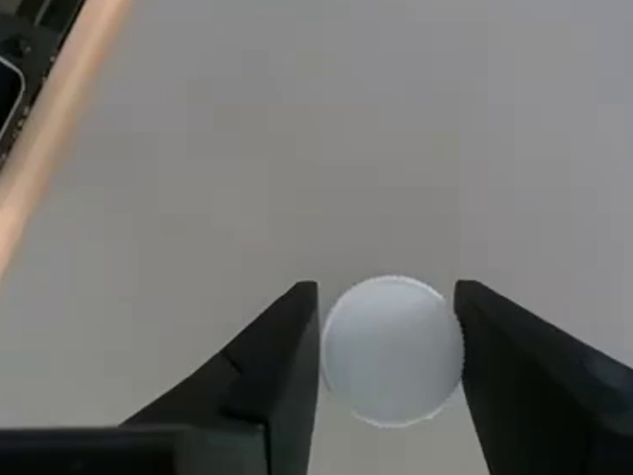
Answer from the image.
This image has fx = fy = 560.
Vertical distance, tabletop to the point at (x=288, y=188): 0.0 cm
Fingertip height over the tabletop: 6.3 cm
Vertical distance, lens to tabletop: 17.4 cm
